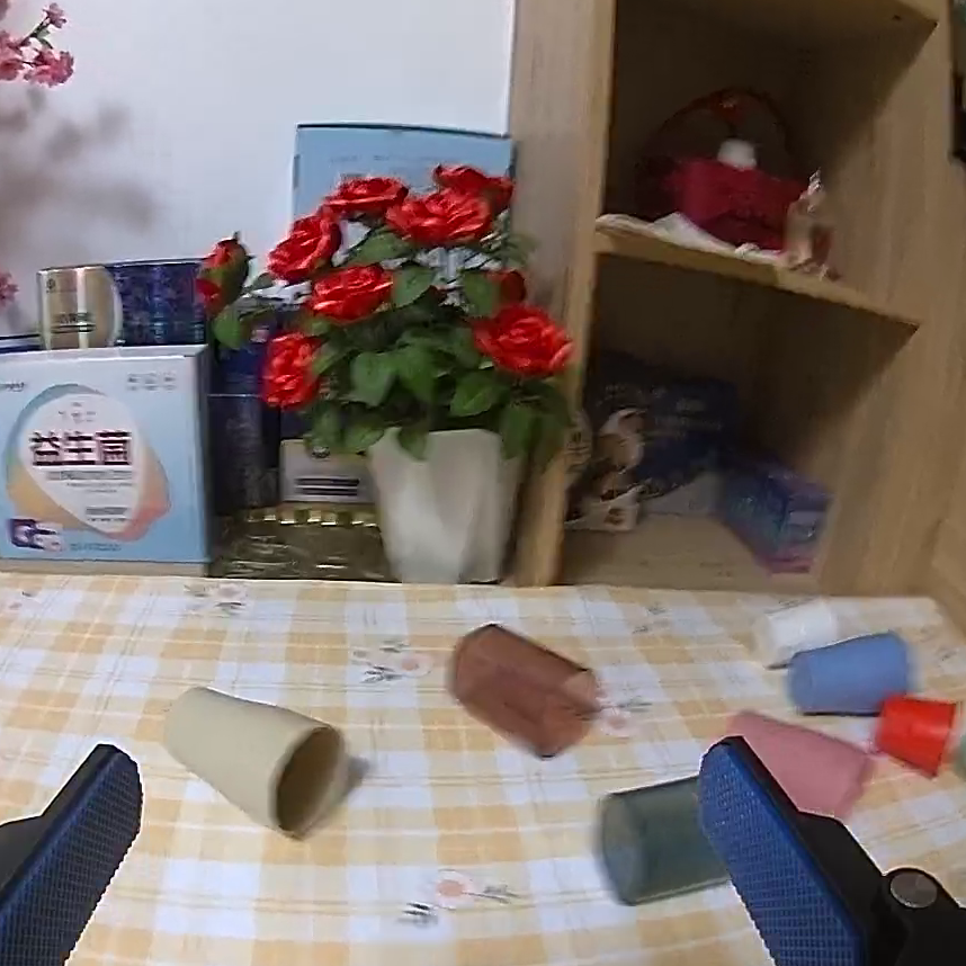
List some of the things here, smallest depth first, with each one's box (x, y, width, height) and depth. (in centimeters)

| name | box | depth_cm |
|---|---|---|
| light green cup | [597, 777, 131, 129] | 32.7 |
| pink cup | [726, 713, 148, 107] | 36.8 |
| beige cup | [164, 688, 184, 151] | 41.3 |
| red cup | [875, 696, 83, 81] | 43.3 |
| brown cup | [449, 624, 151, 134] | 44.1 |
| blue cup | [788, 633, 125, 83] | 49.3 |
| potted red rose plant | [200, 167, 373, 415] | 54.2 |
| white cup | [753, 600, 90, 69] | 56.8 |
| white vase | [368, 429, 154, 155] | 67.7 |
| light blue box | [293, 124, 222, 93] | 75.5 |

